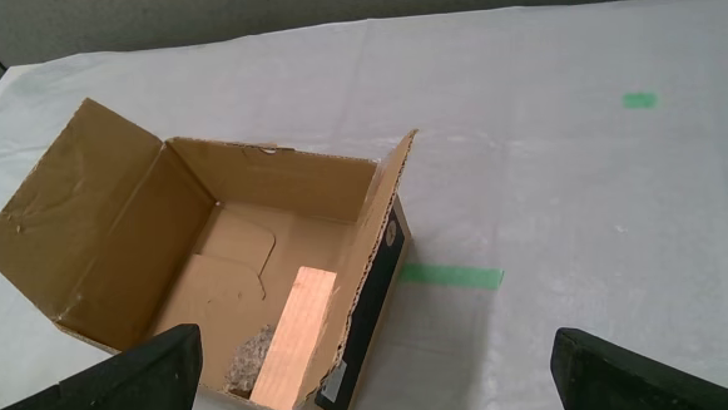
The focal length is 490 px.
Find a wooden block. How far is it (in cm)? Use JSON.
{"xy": [295, 337], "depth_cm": 39.5}
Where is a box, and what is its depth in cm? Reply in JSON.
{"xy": [133, 236], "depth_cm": 45.6}
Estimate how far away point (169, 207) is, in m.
0.49
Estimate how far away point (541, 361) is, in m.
0.38
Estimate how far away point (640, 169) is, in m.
0.44
